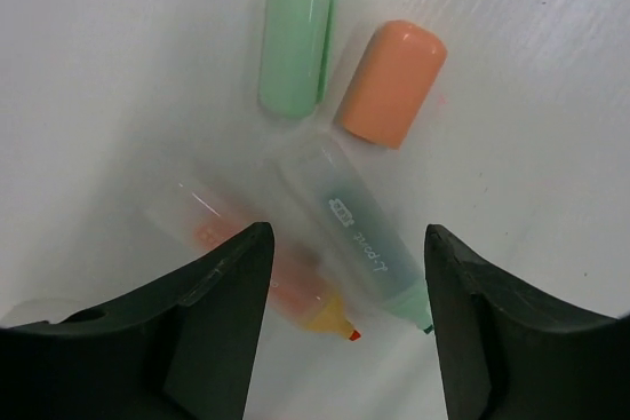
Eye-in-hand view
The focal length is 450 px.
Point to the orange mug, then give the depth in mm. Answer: Orange mug not found.
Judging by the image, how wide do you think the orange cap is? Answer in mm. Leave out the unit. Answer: 26
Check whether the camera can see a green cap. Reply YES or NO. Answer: YES.
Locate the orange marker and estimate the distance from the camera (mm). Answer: 297,285, 184 millimetres
